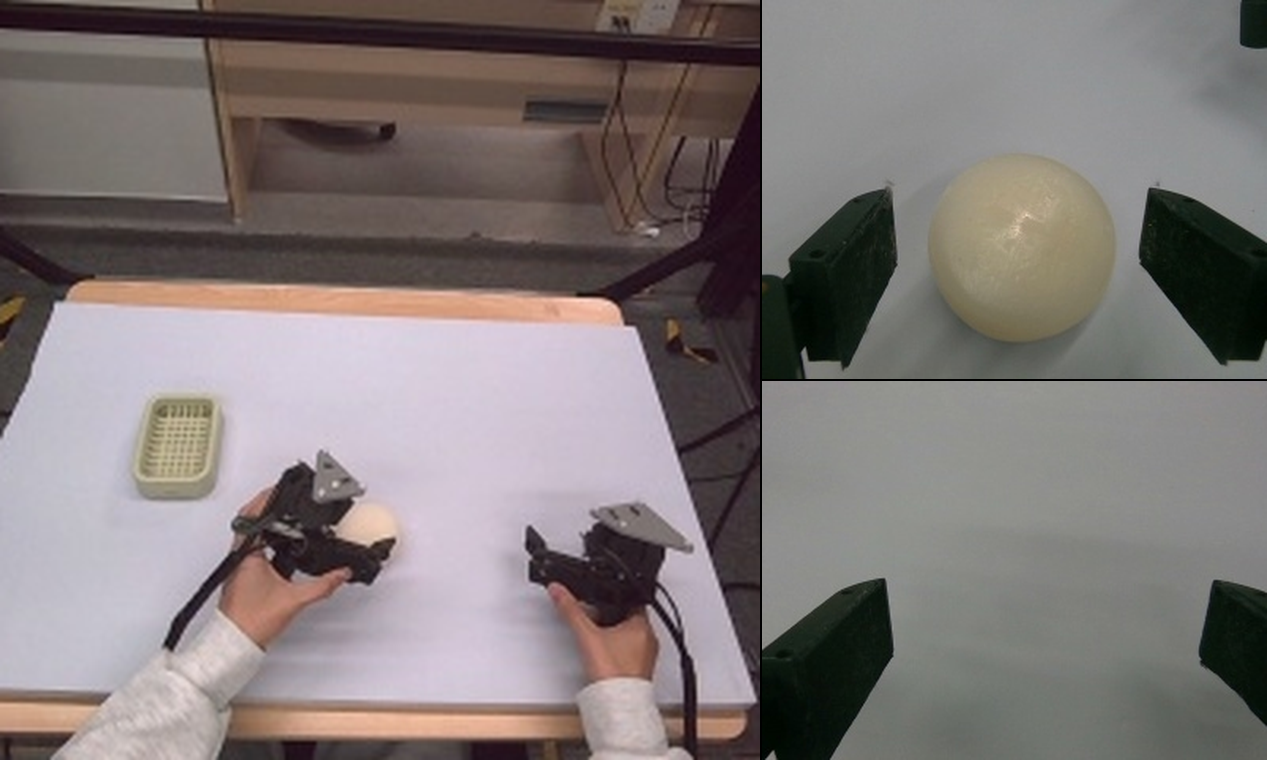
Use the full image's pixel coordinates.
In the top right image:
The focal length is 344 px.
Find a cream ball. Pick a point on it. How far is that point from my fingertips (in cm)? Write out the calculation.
Where the fingertips would meet: pixel (1012, 212), depth: about 11.4 cm
Cream ball: pixel (1023, 247), depth: about 11.2 cm
Forward = object depth - fingertip depth = 11.2 - 11.4 = -0.2 cm
Right of the fingertips: about 0.3 cm
Down from the fingertips: about 1.1 cm
Straight-line distance = sqrt(forward^2 + right^2 + down^2) = sqrt((-0.2)^2 + 0.3^2 + 1.1^2) = 1.2 cm
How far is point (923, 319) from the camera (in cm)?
13.3
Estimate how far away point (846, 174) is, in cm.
16.3
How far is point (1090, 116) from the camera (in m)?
0.186
